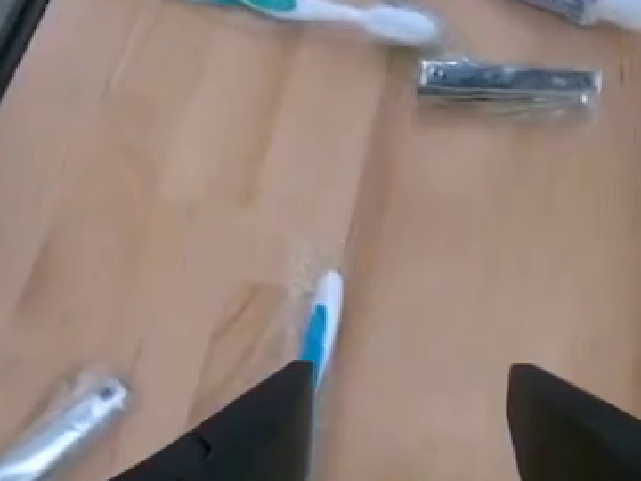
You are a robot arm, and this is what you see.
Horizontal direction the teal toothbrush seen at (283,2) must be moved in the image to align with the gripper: right.
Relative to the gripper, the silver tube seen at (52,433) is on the left.
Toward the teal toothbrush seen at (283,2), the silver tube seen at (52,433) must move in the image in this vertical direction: up.
